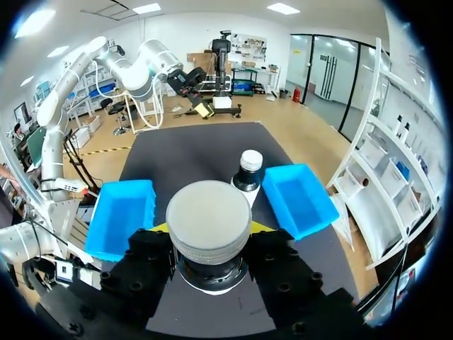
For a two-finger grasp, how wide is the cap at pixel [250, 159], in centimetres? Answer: 4.0
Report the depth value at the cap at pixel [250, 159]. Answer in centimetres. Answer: 26.7
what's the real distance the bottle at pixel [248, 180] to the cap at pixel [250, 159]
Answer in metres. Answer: 0.048
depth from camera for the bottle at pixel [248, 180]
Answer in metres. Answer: 0.290
